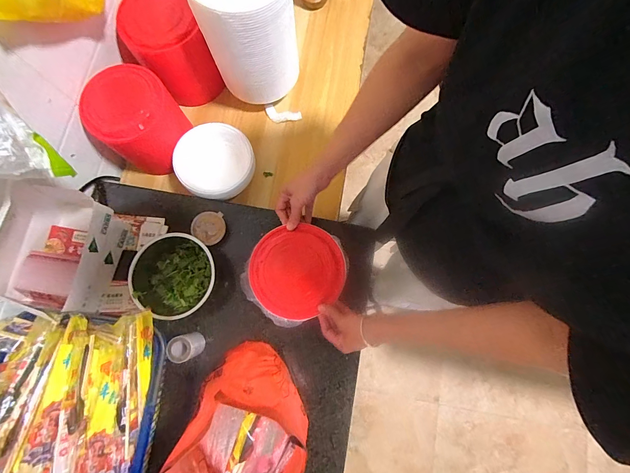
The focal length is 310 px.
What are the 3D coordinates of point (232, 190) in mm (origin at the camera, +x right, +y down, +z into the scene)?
(-166, -93, 622)

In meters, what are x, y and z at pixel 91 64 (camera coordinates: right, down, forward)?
(-0.417, -0.321, 0.575)

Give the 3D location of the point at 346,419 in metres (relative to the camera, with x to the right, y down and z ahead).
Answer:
(0.056, 0.319, 0.540)

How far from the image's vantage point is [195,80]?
2.163 ft

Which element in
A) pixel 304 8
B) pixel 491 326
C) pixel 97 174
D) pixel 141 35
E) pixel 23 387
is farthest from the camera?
pixel 304 8

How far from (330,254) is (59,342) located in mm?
444

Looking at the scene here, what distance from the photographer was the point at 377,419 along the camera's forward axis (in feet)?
4.156

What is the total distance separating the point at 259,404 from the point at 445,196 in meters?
0.357

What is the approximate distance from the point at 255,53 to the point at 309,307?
0.457 m

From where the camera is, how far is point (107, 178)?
0.659 metres

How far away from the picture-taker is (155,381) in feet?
1.591

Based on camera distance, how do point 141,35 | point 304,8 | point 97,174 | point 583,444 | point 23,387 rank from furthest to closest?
point 583,444
point 304,8
point 97,174
point 141,35
point 23,387

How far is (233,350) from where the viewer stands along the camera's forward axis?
1.780 ft

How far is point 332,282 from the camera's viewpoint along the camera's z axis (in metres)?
0.542

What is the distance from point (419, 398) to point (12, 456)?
1256 millimetres

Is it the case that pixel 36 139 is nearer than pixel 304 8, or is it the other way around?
pixel 36 139

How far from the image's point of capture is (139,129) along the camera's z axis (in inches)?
22.15

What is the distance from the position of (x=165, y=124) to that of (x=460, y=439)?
1.492 meters

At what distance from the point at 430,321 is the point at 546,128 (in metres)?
0.264

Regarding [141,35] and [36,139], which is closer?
[36,139]

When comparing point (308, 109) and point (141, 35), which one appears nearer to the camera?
point (141, 35)

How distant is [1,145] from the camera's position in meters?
0.320

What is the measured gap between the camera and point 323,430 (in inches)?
21.30
